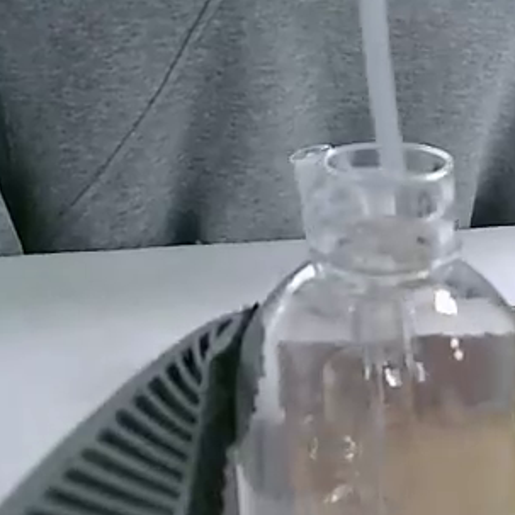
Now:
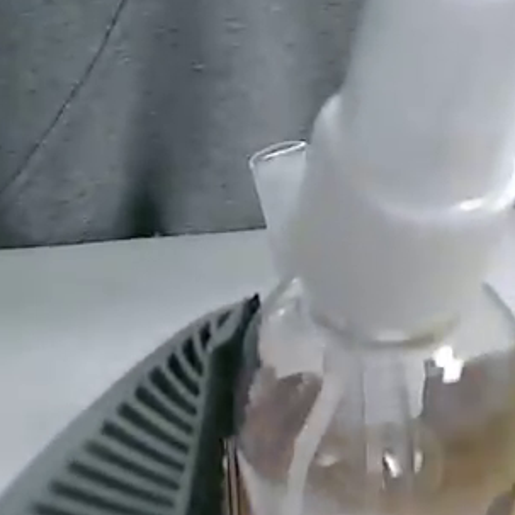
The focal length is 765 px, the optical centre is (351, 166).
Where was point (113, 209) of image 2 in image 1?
[162, 220]
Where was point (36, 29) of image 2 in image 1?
[110, 72]
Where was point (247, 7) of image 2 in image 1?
[278, 55]
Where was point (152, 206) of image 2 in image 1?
[194, 219]
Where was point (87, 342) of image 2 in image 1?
[145, 324]
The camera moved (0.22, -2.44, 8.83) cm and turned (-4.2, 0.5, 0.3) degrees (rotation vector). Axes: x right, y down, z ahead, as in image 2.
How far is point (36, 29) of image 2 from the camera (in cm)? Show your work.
Match in image 1: (110, 72)
Lens distortion: small
Corrected for the turn = (110, 72) rotated by (4.2, -0.5, -0.3) degrees = (99, 15)
Shift in x = 99 − 36 = 63 px
Pixels from centre = 99 − 351 = -252 px
Depth = (focal length × move right − pixels from centre × move ahead) / shift = (765 × 0.22 − (-252) × 8.83) / 63 = (168.3 − (-2225.16)) / 63 = 2393.46 / 63 = 38.0 cm
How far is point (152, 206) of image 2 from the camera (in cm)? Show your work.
Match in image 1: (194, 219)
Lens distortion: small
Corrected for the turn = (194, 219) rotated by (4.2, -0.5, -0.3) degrees = (188, 164)
Shift in y = 164 − 206 = -42 px
Pixels from centre = 164 − 166 = -2 px
Depth = (focal length × move down − pixels from centre × move ahead) / shift = (765 × (-2.44) − (-2) × 8.83) / (-42) = (-1866.6 − (-17.66)) / (-42) = -1848.94 / (-42) = 44.0 cm
